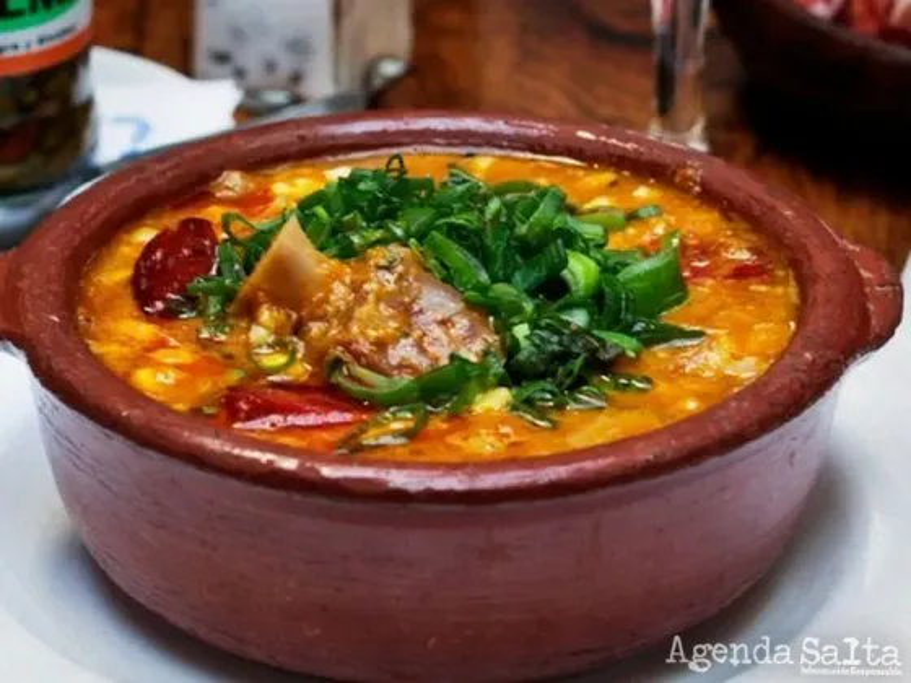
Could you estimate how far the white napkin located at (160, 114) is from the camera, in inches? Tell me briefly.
The white napkin located at (160, 114) appears at a camera distance of 32.3 in.
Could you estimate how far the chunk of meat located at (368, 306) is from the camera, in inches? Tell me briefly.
The chunk of meat located at (368, 306) appears at a camera distance of 21.6 in.
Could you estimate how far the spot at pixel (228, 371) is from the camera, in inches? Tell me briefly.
The spot at pixel (228, 371) appears at a camera distance of 21.7 in.
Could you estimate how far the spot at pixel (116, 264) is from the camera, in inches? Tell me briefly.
The spot at pixel (116, 264) appears at a camera distance of 23.3 in.
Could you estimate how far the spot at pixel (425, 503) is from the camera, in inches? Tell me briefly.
The spot at pixel (425, 503) appears at a camera distance of 19.5 in.
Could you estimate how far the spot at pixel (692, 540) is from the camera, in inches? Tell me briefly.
The spot at pixel (692, 540) appears at a camera distance of 20.5 in.
